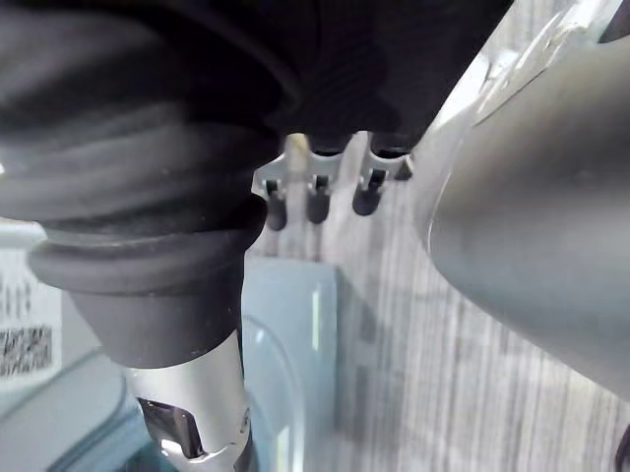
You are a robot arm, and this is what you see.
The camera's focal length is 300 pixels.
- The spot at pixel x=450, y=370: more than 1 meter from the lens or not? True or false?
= False
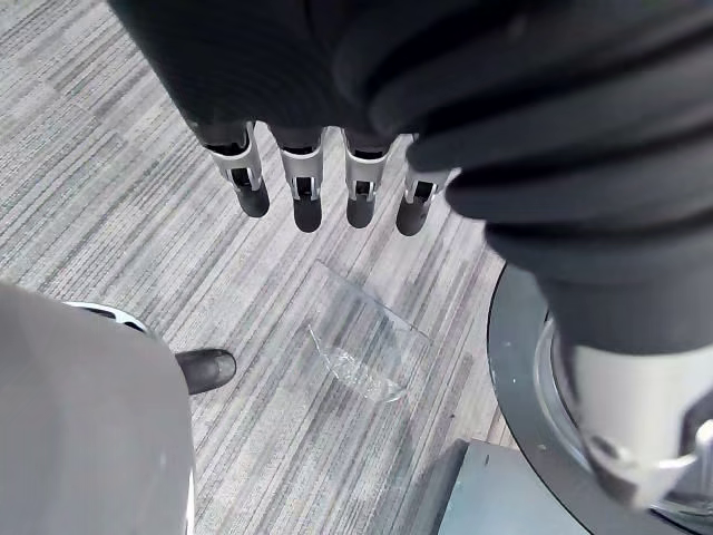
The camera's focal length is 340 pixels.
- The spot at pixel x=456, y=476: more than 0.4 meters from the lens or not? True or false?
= True
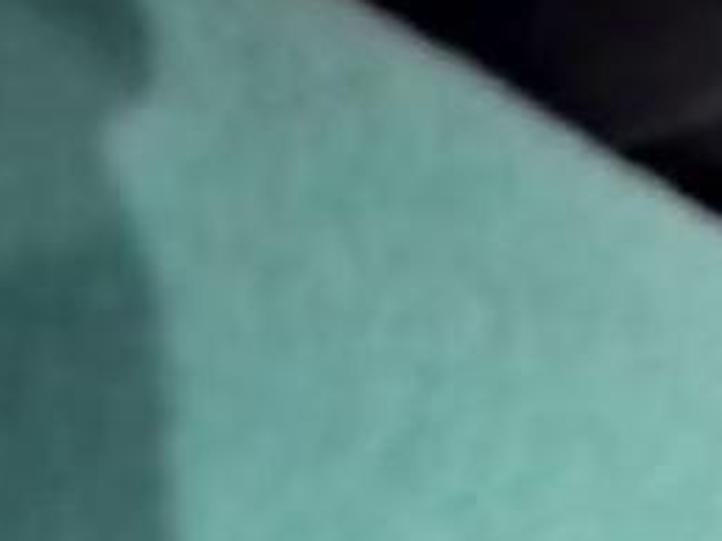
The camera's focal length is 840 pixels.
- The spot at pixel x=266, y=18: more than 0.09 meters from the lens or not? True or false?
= False
